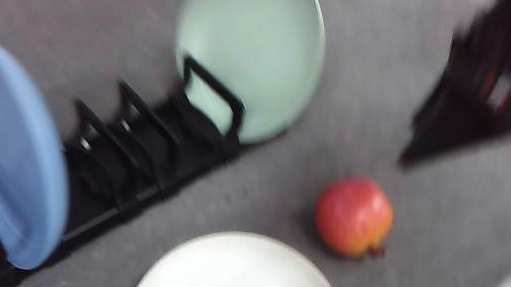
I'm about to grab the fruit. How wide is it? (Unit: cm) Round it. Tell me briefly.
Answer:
I'd put it at 8 centimeters.
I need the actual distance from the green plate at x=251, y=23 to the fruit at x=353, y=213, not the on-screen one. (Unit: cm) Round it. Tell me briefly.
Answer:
Just about 26 centimeters.
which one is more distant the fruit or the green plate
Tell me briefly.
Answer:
The green plate sits farther back.
